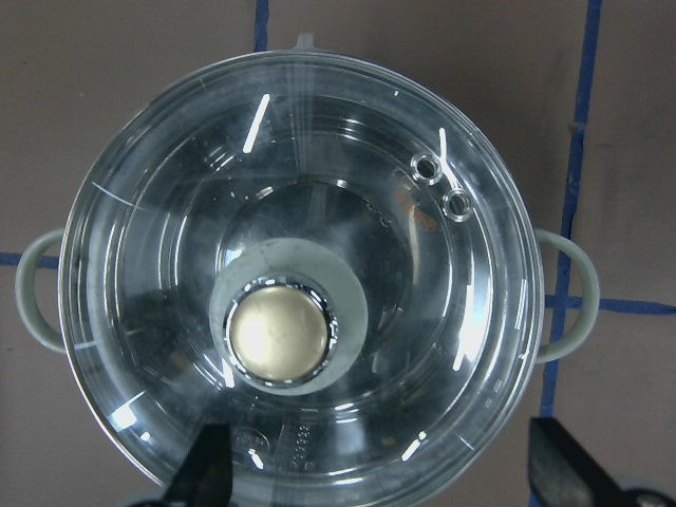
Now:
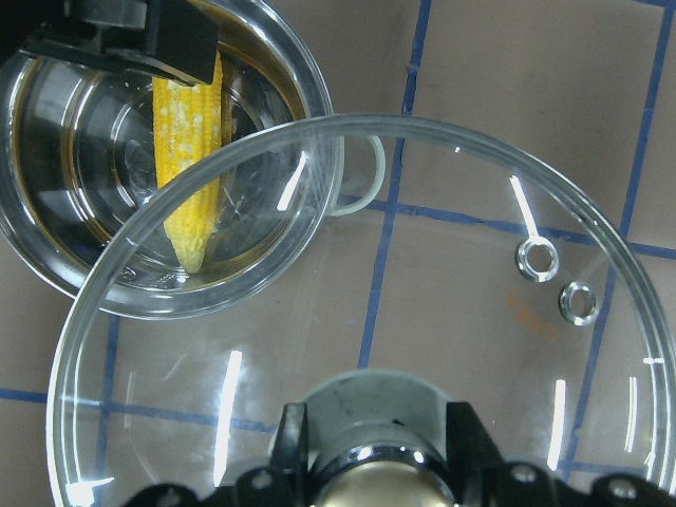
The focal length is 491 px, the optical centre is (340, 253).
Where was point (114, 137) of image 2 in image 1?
hidden
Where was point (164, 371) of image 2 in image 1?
out of view
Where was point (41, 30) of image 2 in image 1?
moved
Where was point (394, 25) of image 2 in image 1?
[550, 77]
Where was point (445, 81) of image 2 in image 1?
[620, 139]
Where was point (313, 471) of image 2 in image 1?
moved
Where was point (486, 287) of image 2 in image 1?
out of view
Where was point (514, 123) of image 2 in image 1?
out of view
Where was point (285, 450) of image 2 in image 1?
on the gripper
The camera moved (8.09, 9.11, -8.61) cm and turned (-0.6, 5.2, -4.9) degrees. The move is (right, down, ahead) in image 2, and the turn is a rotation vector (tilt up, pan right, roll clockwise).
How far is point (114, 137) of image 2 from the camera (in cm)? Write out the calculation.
In image 1: hidden, so can't triangulate
Depth ≈ 41.3 cm
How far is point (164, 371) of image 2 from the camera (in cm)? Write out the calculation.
In image 1: out of view, so can't triangulate
Depth ≈ 43.8 cm
